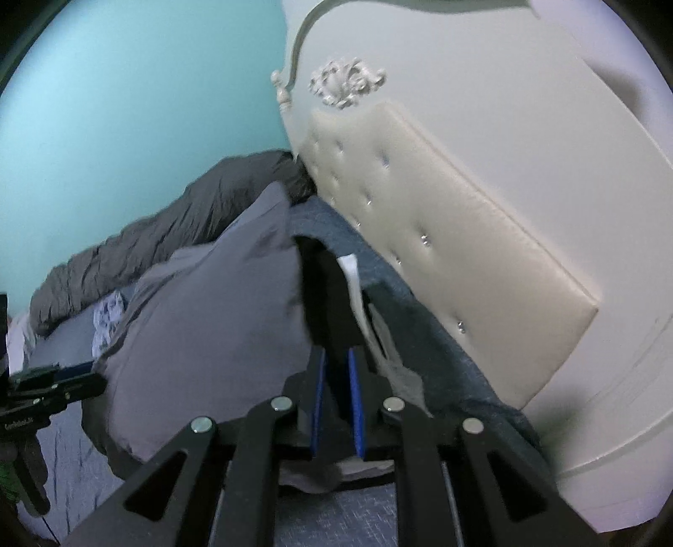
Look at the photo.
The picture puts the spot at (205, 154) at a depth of 96.8 cm.
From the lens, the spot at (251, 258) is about 17.0 cm away.
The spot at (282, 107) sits 94.2 cm from the camera.
